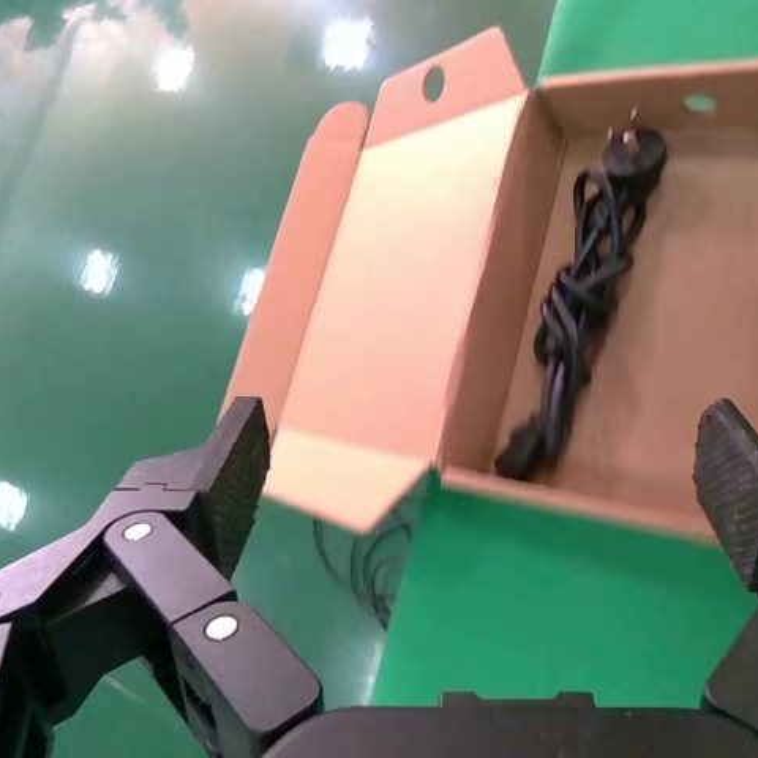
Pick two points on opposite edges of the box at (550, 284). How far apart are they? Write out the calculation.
Physical size ≈ 23.7 cm
Edges: (531, 504), (569, 76)
Size in pixels = √((569 - 531)² + (504 - 76)²) = 430 px
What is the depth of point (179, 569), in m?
0.099
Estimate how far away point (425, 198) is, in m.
0.461
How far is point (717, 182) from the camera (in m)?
0.378
